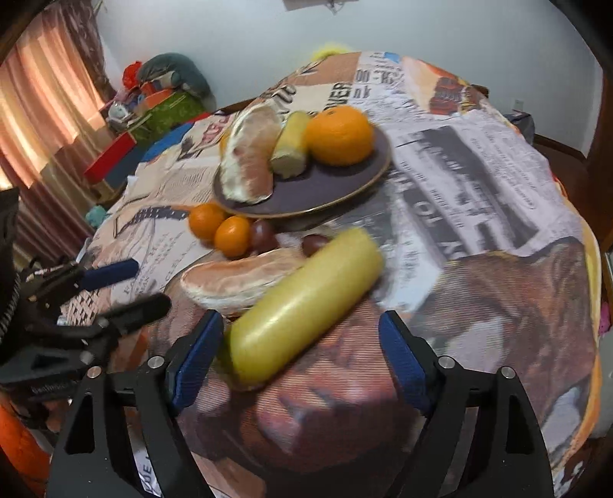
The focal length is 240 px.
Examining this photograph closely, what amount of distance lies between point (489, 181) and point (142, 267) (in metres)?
0.369

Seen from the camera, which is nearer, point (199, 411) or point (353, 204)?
point (199, 411)

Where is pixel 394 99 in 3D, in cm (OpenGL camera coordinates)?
(18.0, 29.2, -35.2)

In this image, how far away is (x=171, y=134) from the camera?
90.2 centimetres

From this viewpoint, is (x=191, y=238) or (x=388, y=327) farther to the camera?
(x=191, y=238)

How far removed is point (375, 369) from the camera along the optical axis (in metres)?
0.111

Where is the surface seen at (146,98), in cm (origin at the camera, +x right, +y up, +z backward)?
(-98.5, 100.2, -103.4)

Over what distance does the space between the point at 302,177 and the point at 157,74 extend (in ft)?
5.724

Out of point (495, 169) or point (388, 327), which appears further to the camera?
point (495, 169)

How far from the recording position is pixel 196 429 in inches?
4.10

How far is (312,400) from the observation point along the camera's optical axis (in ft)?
0.351

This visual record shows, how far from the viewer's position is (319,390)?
0.110 meters

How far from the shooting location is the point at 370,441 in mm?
86

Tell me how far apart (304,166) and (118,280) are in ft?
0.653

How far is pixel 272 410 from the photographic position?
107mm

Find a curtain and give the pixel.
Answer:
(46, 107)

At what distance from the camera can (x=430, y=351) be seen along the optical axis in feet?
0.246

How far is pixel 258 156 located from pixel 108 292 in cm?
22.5

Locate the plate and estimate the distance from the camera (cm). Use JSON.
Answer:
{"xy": [317, 191], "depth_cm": 21.0}
